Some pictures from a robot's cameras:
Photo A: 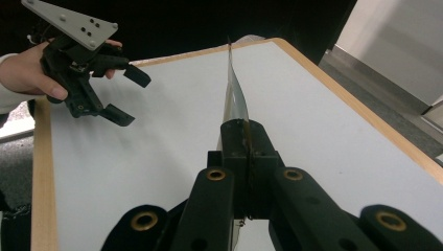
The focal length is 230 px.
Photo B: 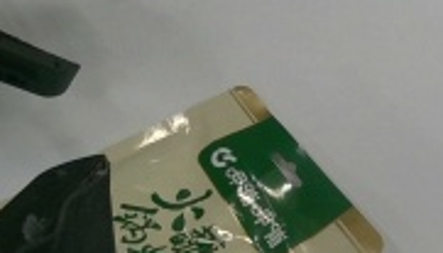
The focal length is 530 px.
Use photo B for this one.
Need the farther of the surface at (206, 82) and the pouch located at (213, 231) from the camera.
the surface at (206, 82)
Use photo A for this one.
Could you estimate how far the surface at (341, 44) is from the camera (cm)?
168.8 cm
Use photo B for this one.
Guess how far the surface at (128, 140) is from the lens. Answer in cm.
29.1 cm
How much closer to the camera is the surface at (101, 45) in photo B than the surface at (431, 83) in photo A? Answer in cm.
94.0 cm
